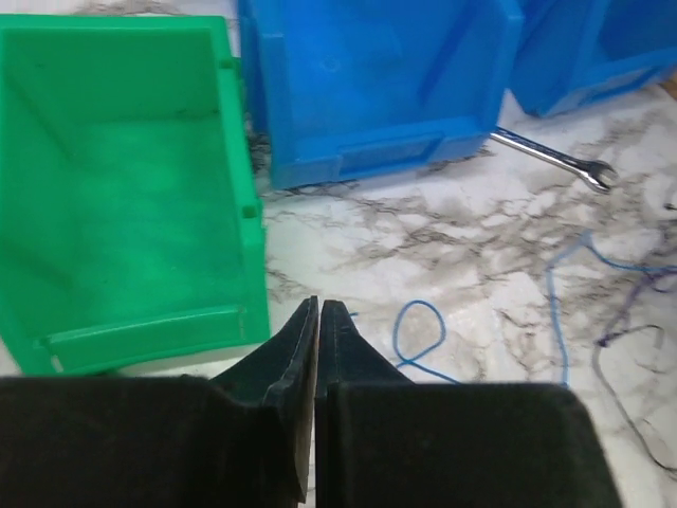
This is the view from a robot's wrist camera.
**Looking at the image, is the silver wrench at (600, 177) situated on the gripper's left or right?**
Right, that's it.

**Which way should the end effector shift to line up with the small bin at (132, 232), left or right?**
Left, no doubt.

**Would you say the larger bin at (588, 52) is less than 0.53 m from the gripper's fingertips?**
yes

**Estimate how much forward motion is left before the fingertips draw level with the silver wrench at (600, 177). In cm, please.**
19.9 cm in the pointing direction.

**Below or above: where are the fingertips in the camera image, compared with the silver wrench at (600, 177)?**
The fingertips appear below the silver wrench at (600, 177) in the camera image.

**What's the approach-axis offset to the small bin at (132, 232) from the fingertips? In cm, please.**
It's 9.9 cm.

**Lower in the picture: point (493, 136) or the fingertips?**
In the picture, the fingertips appear lower than point (493, 136).

